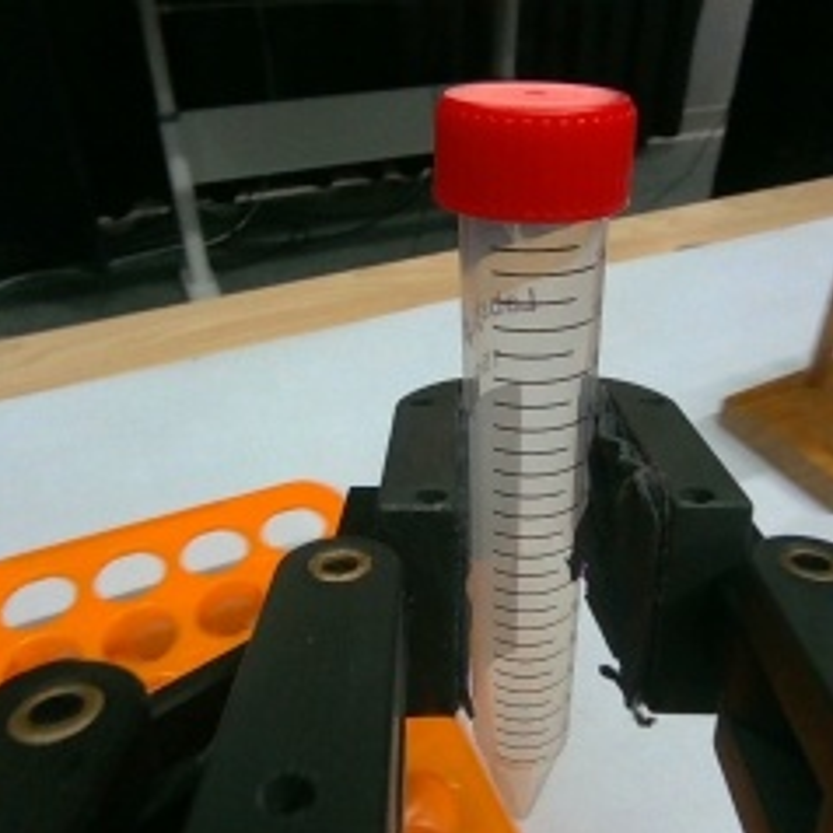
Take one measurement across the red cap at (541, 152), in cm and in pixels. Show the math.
True size ≈ 1.7 cm
Edge pixels: (435, 145), (630, 158)
Size in the image = √((630 - 435)² + (158 - 145)²) = 195 px
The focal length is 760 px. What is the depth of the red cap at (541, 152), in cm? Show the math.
Depth = focal length × true size / size in the image = 760 × 1.7 / 195 = 6.6 cm
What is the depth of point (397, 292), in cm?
47.9
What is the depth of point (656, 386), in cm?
36.7
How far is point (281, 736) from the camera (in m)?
0.051
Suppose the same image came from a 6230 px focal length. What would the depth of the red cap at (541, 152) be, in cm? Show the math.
Depth = focal length × true size / size in the image = 6230 × 1.7 / 195 = 54.3 cm
